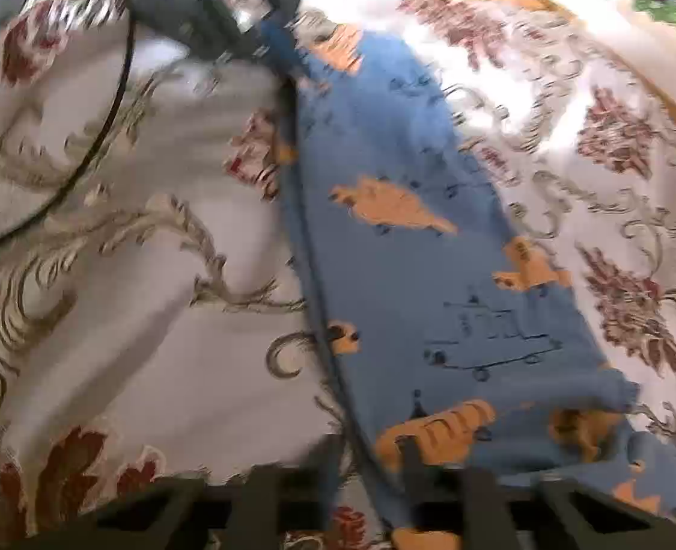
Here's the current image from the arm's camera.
Input: Please report the distance between the lens and point (x=301, y=29). Answer in centimetres.
Output: 34.2 cm
Input: How far is point (x=52, y=330) from me, looking through this camera? Answer in centimetres.
Output: 14.3 cm
Input: Quick one: depth of point (x=59, y=454)? Answer in centimetres.
Output: 11.6 cm
